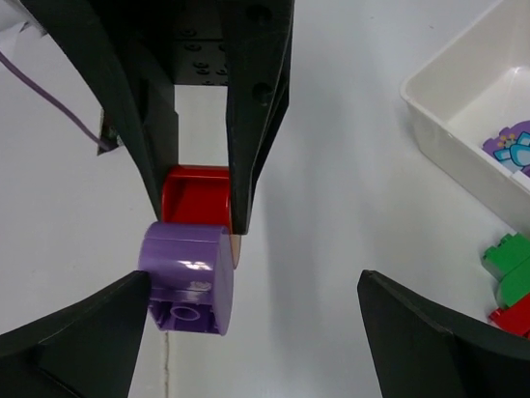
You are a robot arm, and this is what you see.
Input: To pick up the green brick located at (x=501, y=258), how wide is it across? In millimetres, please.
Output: 22 millimeters.
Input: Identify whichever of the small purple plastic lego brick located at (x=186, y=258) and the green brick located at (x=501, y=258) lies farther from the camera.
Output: The green brick.
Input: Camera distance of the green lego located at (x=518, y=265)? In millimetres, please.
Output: 293 millimeters.
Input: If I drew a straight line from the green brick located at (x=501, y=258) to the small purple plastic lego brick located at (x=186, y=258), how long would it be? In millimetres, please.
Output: 266 millimeters.
